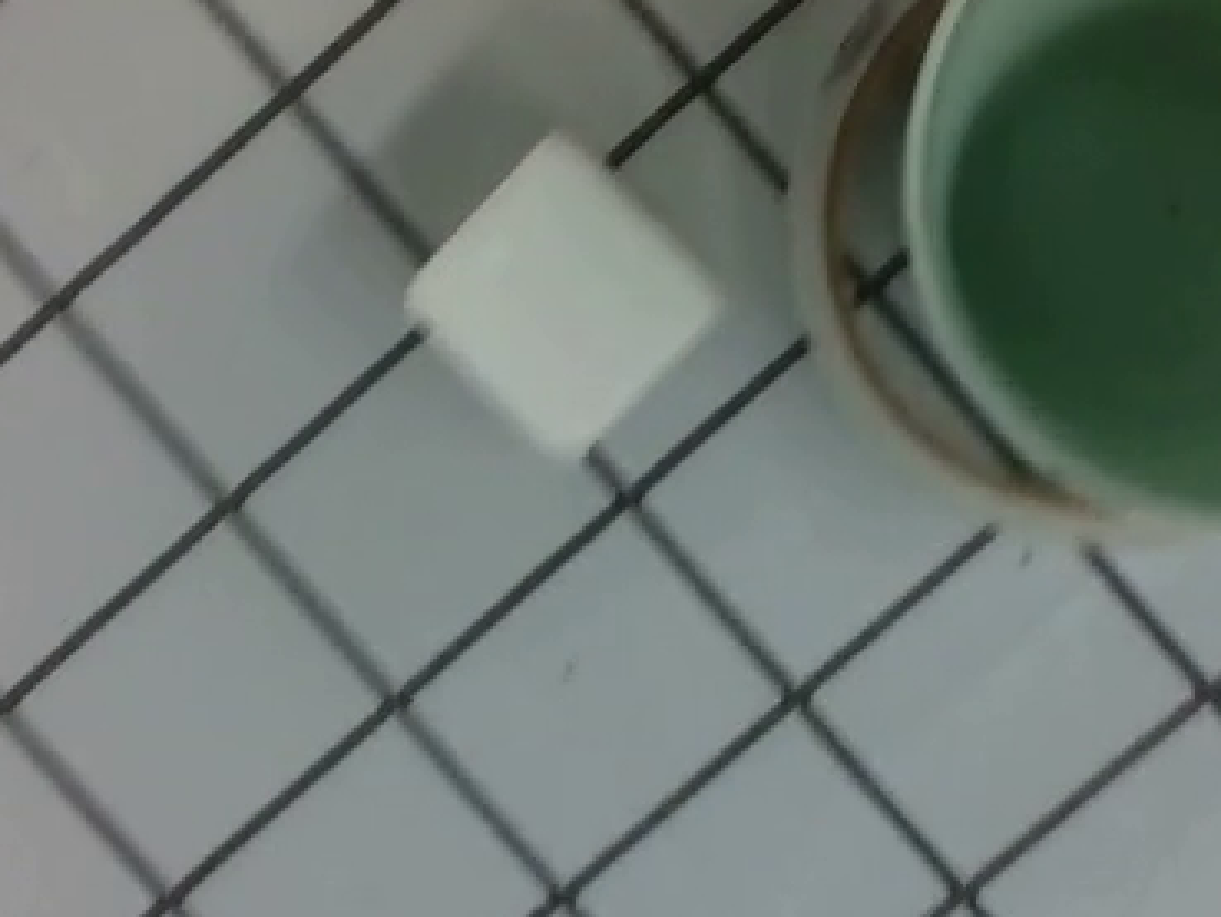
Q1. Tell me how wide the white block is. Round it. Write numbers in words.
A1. Four centimetres.

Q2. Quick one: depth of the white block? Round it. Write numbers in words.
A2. Twenty-nine centimetres.

